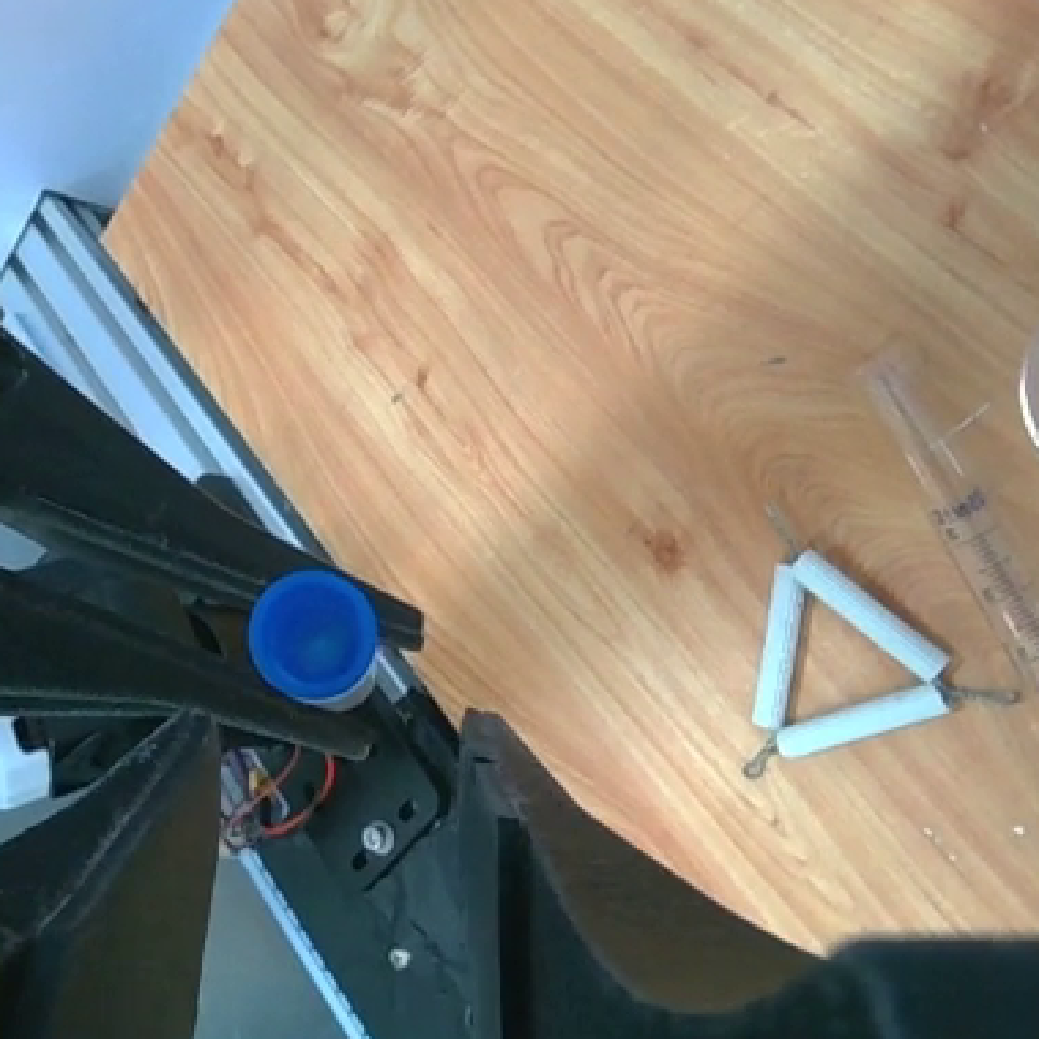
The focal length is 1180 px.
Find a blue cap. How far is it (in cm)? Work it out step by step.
Location: (313, 616)
Endpoints: (314, 570), (314, 701)
Size in the image = 701 − 570 = 131 px
Real size ≈ 1.3 cm
Distance = focal length × real size ÷ size in the image = 1180 × 1.3 ÷ 131 = 11.7 cm
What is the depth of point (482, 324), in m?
0.471
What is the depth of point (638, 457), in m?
0.429
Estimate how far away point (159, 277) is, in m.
0.595
